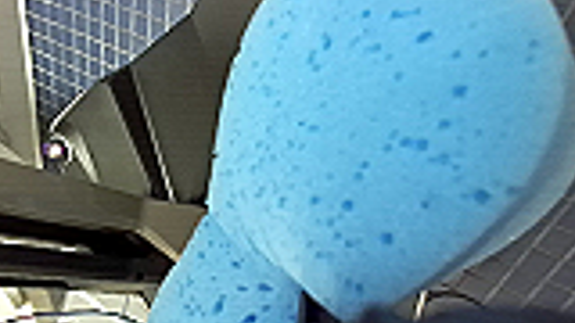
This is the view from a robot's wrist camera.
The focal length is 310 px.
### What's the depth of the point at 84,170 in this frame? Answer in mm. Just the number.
520

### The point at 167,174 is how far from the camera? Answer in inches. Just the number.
19.0

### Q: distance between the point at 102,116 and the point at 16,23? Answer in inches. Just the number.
27.9

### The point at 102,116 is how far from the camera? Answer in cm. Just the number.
47.4

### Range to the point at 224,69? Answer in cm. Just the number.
34.6

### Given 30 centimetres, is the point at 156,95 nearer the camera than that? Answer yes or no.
No

